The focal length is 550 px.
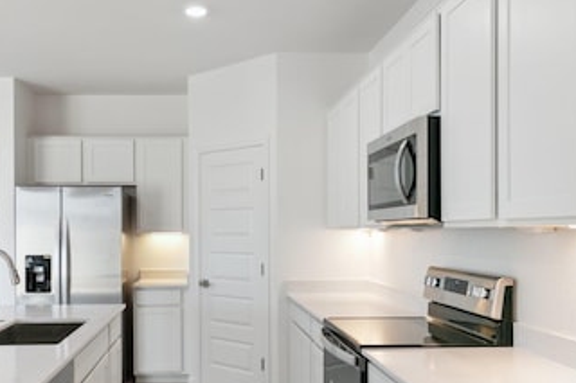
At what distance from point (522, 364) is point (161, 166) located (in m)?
3.92

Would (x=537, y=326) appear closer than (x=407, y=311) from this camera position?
Yes

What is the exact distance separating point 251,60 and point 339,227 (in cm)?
157

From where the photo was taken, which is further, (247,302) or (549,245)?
(247,302)

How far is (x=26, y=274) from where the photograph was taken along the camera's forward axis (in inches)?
179

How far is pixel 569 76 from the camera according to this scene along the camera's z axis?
1559mm

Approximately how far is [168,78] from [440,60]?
10.4 feet

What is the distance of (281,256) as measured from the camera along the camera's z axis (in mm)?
4258

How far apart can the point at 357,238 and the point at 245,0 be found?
197 cm

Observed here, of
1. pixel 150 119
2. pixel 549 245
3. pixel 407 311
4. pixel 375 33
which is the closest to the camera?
pixel 549 245

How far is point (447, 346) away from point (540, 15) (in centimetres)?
127

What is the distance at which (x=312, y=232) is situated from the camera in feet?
14.2

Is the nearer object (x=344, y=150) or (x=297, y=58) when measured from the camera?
(x=344, y=150)

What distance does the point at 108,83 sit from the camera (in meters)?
5.06

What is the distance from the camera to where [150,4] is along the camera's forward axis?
3.40 meters

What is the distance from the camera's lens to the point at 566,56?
1.57 meters

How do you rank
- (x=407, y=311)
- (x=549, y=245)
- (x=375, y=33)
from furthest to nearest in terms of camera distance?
(x=375, y=33) > (x=407, y=311) > (x=549, y=245)

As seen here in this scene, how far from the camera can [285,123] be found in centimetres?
439

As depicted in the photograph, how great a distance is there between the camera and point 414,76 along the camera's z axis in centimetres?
260

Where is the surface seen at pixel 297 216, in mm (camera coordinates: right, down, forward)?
(54, 205, 4317)

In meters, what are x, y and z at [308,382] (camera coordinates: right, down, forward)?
(0.12, 1.22, 3.44)

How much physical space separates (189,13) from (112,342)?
212cm

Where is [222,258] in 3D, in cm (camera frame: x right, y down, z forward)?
(-57, 57, 457)
